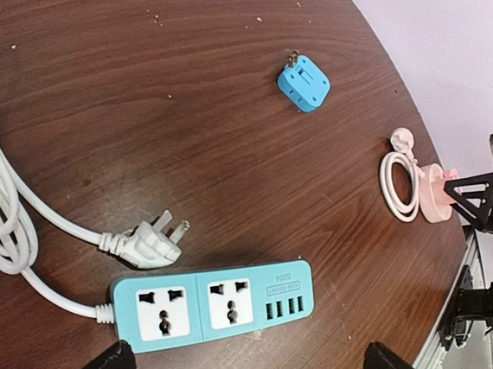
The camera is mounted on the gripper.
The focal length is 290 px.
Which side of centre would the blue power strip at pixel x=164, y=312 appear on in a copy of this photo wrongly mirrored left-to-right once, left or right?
right
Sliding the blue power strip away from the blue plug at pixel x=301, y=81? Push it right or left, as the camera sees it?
left
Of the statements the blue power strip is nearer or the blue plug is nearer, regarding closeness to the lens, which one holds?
the blue power strip is nearer
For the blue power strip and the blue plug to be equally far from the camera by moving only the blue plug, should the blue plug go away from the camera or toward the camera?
toward the camera
